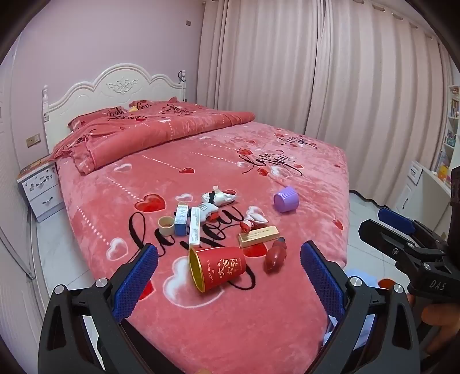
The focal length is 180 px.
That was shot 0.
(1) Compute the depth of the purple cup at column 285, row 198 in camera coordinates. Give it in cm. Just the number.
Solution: 44.8
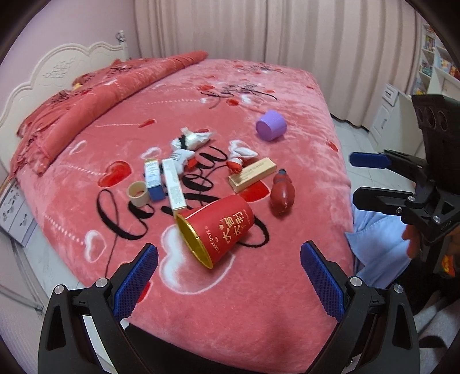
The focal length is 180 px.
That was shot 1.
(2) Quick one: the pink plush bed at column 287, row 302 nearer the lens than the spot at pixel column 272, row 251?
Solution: yes
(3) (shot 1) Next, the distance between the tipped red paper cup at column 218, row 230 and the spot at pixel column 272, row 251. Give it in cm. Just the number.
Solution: 8.8
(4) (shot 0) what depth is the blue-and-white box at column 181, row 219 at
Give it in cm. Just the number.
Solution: 36.9
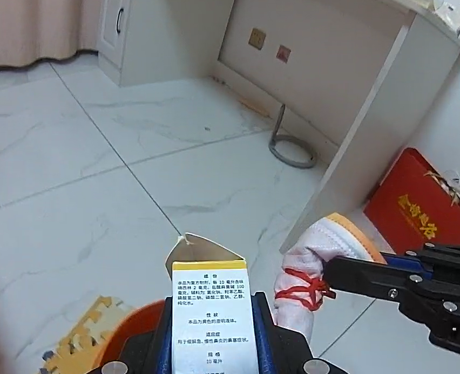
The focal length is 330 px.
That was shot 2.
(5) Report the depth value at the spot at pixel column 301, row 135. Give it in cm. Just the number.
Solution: 144.6
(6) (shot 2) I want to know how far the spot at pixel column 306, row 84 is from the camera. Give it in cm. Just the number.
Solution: 137.4
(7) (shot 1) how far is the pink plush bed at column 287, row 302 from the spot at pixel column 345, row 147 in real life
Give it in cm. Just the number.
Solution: 159.9
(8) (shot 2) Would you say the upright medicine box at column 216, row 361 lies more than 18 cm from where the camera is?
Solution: no
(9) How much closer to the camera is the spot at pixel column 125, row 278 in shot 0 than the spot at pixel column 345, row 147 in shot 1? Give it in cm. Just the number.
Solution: 122.2
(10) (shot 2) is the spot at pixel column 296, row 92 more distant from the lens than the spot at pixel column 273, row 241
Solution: yes
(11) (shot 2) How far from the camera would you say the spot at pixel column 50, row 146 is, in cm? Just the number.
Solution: 101.3
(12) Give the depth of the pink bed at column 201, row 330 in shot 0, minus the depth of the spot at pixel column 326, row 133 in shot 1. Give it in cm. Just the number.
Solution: -24.0
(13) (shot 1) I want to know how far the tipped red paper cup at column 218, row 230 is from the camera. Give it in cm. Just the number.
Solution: 19.1
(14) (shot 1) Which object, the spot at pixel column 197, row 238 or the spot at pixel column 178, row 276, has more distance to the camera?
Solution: spot at pixel column 178, row 276
